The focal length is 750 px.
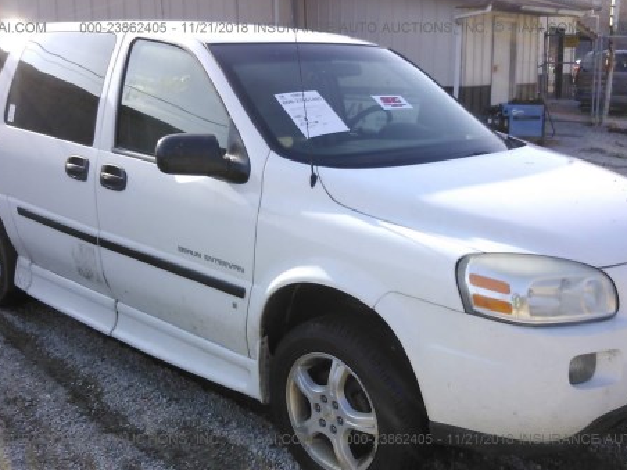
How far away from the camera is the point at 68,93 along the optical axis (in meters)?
4.37

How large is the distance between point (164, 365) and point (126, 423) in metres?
0.70

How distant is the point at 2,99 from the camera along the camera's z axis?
4.95m

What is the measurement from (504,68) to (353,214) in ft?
52.8

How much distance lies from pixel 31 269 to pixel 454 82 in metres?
12.1

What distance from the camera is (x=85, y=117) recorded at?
165 inches

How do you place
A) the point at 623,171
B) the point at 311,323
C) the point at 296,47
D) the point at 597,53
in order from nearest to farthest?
1. the point at 311,323
2. the point at 296,47
3. the point at 623,171
4. the point at 597,53

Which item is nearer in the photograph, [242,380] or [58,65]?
[242,380]

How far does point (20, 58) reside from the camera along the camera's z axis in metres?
4.90

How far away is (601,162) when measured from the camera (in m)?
12.4

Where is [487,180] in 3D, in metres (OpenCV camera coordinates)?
(0.74, -0.23, 3.21)

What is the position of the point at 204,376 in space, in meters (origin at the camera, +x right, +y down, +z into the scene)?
(-0.52, 0.68, 3.59)

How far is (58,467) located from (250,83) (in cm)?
195

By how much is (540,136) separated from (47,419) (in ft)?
40.1

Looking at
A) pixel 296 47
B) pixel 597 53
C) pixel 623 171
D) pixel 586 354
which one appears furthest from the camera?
pixel 597 53

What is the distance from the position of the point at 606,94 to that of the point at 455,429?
16.7m

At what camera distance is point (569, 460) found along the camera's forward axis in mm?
3371

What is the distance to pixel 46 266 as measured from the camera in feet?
15.6

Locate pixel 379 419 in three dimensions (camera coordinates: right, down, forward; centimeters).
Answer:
(25, 71, 285)

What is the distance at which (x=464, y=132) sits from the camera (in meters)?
3.91

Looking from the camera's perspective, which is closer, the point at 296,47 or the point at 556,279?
the point at 556,279

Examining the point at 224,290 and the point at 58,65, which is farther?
the point at 58,65

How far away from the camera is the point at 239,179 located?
327 cm
